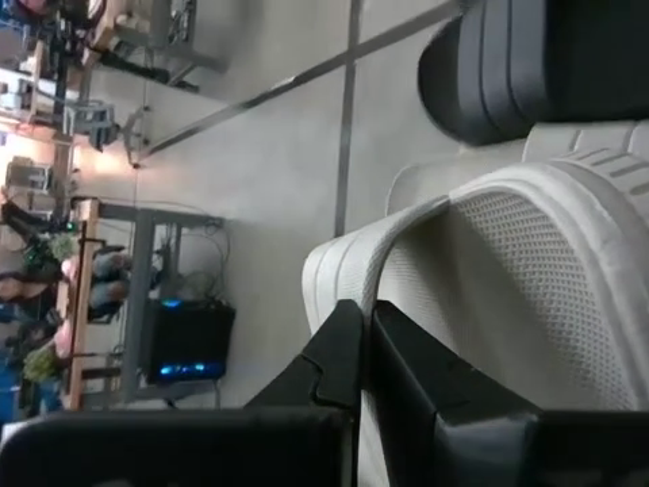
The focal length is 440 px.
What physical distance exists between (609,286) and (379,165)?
1823 millimetres

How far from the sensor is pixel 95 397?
2753 mm

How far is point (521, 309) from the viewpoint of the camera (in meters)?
0.12

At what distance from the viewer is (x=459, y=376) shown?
0.217ft

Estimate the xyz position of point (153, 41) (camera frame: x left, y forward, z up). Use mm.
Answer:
(1131, 2912, 1338)

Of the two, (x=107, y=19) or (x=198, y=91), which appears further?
(x=198, y=91)

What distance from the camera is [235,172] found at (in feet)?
9.73

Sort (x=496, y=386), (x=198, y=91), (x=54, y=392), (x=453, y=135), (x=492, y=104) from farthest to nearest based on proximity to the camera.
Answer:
(x=198, y=91), (x=54, y=392), (x=453, y=135), (x=492, y=104), (x=496, y=386)

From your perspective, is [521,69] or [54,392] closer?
[521,69]

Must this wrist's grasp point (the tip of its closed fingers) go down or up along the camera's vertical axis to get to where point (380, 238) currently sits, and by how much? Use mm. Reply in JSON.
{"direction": "up", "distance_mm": 21}

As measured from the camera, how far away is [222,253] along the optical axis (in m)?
3.04

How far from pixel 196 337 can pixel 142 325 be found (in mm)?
333

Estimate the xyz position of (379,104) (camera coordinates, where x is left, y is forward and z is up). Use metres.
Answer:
(-0.240, 1.909, 0.604)

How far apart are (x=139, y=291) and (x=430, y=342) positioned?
2.90 metres

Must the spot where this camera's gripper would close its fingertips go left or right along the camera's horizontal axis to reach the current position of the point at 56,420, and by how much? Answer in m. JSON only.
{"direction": "left", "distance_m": 0.033}

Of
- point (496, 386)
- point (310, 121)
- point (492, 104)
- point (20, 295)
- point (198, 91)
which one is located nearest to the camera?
point (496, 386)

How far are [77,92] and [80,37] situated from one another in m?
1.56

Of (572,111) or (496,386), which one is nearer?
(496,386)

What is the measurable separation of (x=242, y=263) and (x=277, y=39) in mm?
1392

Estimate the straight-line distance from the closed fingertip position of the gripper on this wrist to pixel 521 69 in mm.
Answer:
210

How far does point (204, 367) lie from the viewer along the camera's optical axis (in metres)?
2.80

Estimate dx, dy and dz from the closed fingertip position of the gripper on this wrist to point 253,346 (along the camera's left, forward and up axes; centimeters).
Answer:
(43.6, 251.9, -60.1)

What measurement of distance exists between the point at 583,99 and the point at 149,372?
278.4cm

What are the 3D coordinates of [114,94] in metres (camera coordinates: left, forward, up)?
(2.158, 4.523, 1.534)

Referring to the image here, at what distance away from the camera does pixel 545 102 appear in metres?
0.25

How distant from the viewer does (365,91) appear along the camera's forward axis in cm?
198.2

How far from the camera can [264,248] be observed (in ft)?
8.55
